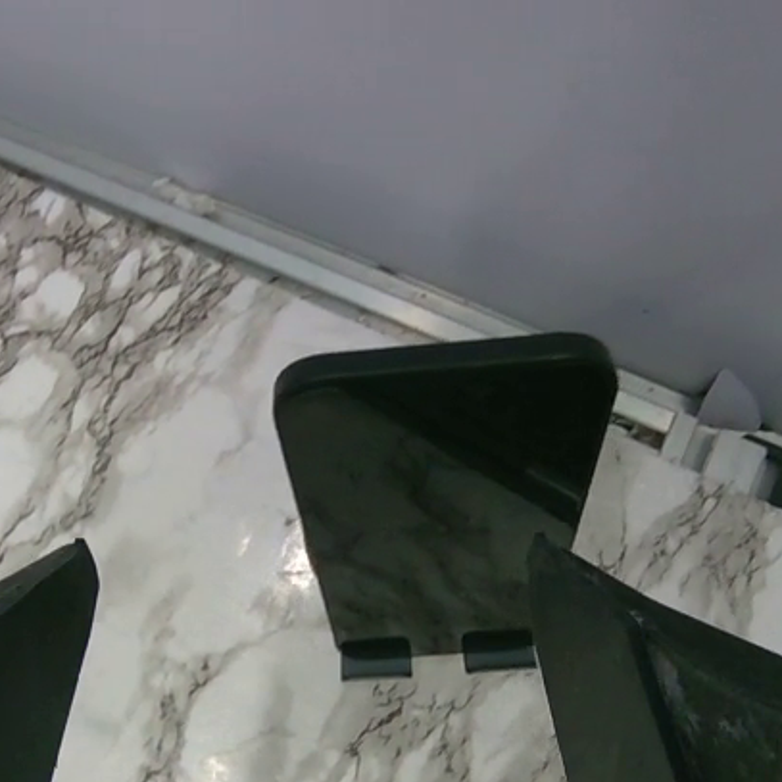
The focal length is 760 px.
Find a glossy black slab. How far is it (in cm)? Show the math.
Position in the image: (440, 492)
Opposite edges: (301, 520), (587, 496)
Size in the image = sqrt((587 - 301)^2 + (520 - 496)^2) = 287 px
Real size ≈ 6.9 cm
Depth = focal length * real size / size in the image = 760 * 6.9 / 287 = 18.3 cm
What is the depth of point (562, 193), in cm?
25.4
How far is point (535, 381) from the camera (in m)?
0.146
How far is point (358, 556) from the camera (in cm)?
20.5
